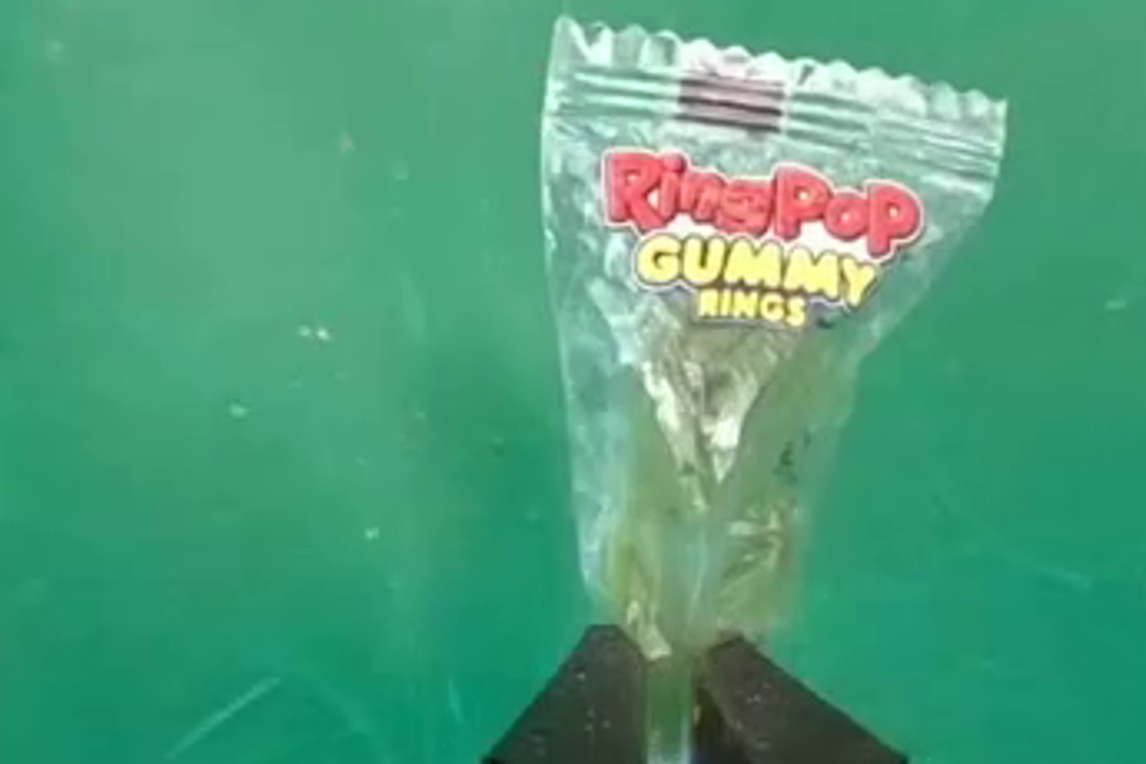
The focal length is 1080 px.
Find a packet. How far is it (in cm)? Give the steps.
Pixel: (768, 184)
Edge pixels: (678, 662), (783, 60)
Span in the image = sqrt((783 - 678)^2 + (662 - 60)^2) = 611 px
True span: about 5.3 cm
Distance from the camera = focal length * true span / span in the image = 1080 * 5.3 / 611 = 9.4 cm
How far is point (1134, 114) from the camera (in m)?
0.19
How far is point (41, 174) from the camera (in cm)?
15.2
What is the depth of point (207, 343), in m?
0.15
